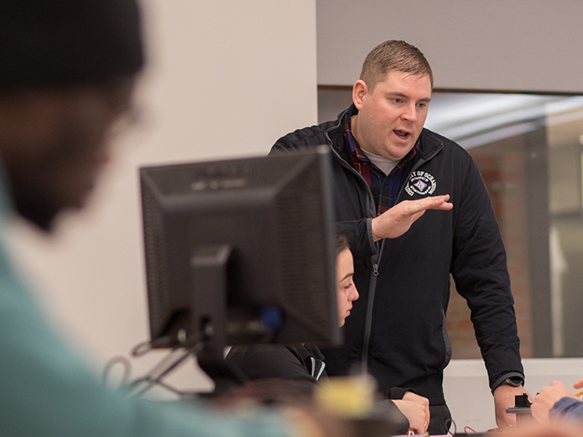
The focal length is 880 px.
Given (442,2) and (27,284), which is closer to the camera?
(27,284)

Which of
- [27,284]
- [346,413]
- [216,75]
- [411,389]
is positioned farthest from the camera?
[216,75]

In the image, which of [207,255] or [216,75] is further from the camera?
[216,75]

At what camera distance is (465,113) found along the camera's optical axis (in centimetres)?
343

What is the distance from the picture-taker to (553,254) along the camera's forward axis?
348cm

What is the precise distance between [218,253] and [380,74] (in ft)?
4.84

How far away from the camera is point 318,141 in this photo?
2.76 metres

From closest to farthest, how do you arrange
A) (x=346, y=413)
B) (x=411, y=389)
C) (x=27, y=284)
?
(x=27, y=284) < (x=346, y=413) < (x=411, y=389)

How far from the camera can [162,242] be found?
1.58m

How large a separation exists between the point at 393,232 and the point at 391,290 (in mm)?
257

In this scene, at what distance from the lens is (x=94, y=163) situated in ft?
2.99

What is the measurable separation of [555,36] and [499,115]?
381mm

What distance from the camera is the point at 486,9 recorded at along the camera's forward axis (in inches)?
133

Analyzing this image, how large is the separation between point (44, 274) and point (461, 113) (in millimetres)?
1676

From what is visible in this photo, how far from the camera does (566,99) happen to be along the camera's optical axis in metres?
3.50

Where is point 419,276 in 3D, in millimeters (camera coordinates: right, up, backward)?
(400, -180, -2719)

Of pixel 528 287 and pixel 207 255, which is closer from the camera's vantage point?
pixel 207 255

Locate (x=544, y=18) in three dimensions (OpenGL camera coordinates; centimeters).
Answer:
(100, 79, -341)

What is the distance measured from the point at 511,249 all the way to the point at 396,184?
0.87 meters

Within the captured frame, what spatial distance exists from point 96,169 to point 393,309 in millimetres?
1856

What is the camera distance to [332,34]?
3.27 metres

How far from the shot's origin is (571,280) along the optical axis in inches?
138

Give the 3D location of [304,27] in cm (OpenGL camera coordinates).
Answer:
(5, 69, -317)
